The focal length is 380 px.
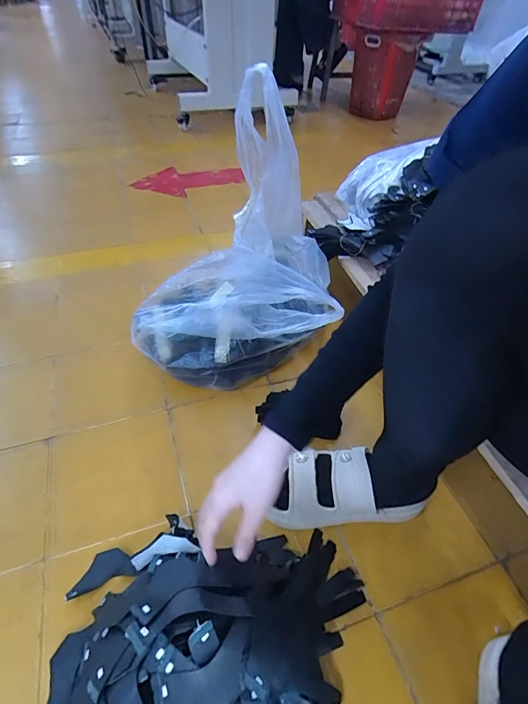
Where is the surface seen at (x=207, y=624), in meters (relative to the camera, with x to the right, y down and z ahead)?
(-0.059, 0.284, 0.399)

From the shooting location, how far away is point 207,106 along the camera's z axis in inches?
70.08

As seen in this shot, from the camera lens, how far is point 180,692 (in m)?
0.367

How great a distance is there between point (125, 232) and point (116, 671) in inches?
53.24

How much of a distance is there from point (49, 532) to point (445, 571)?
1.855 ft

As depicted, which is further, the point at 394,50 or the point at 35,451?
the point at 394,50

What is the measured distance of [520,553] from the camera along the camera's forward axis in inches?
21.39

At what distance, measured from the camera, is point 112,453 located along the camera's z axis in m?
0.636

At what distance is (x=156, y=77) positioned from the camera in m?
2.309

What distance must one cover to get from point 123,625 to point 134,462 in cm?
25.6

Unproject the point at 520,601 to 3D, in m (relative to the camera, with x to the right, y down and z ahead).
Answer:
(0.341, 0.332, 0.508)

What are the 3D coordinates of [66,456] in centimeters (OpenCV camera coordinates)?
(-32.7, 17.2, 63.1)

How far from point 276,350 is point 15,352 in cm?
52.5

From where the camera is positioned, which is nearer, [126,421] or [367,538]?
[367,538]

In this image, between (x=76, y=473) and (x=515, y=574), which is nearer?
(x=515, y=574)

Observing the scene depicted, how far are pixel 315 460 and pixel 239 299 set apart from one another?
291mm

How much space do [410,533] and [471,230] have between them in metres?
0.482

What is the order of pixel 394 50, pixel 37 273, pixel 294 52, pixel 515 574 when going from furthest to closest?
pixel 294 52, pixel 394 50, pixel 37 273, pixel 515 574

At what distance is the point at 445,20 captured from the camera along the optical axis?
1605mm

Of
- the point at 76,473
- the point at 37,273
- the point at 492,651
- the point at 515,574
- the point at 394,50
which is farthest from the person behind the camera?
the point at 394,50

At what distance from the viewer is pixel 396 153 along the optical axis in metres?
0.942

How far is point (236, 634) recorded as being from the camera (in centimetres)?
40.2

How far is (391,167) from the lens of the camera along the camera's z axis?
925mm
